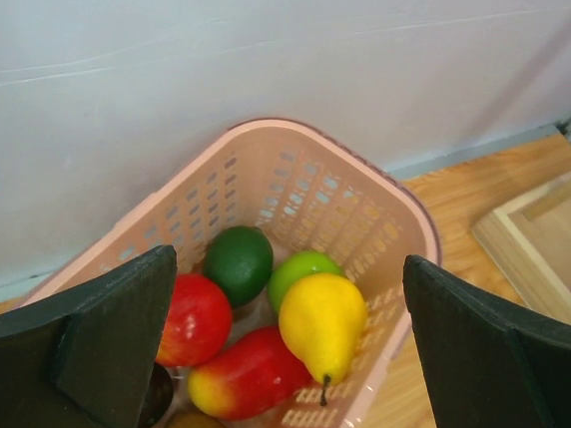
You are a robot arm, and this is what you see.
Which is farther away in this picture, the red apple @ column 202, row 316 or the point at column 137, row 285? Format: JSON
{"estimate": "red apple @ column 202, row 316"}

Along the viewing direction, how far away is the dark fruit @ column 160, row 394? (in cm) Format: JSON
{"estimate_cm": 31.8}

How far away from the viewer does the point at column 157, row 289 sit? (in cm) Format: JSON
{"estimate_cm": 13.0}

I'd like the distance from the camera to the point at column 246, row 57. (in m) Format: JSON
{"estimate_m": 0.280}

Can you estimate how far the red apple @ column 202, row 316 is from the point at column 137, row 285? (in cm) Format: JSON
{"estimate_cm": 22.2}

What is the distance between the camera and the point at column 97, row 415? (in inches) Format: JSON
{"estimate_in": 3.6}

